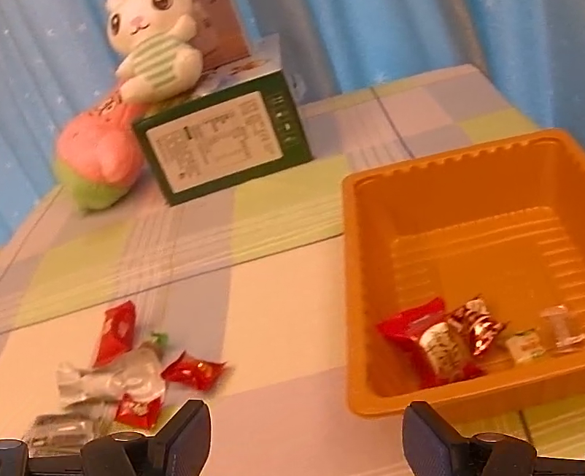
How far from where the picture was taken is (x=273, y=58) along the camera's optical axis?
28.23 inches

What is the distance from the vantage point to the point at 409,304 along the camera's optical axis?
1.436 feet

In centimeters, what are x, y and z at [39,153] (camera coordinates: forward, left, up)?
(127.4, 64.0, 22.2)

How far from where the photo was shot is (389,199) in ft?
1.644

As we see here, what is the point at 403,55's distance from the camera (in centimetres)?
95.1

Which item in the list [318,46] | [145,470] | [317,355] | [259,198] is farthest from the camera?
[318,46]

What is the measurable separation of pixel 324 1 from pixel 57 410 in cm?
76.6

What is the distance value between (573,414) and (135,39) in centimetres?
64.4

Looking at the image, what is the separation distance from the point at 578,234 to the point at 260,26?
2.140 ft

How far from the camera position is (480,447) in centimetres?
9.1

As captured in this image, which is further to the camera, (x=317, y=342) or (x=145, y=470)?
(x=317, y=342)

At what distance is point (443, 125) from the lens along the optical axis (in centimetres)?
67.9

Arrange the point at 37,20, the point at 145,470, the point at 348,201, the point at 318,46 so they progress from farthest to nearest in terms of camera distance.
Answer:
the point at 37,20 > the point at 318,46 > the point at 348,201 > the point at 145,470

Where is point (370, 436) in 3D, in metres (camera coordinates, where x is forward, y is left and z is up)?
(0.347, -0.052, -0.132)

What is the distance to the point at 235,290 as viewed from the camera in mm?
531

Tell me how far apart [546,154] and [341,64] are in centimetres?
57.1

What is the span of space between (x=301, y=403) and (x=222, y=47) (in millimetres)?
551

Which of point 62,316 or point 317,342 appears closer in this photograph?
point 317,342

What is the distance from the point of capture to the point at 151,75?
66.7 centimetres

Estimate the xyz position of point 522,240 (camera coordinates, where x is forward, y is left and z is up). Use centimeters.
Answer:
(45.6, -20.3, 0.0)

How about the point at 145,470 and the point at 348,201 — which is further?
the point at 348,201

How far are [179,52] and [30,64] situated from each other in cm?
64.9

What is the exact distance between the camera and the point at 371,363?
1.048 feet
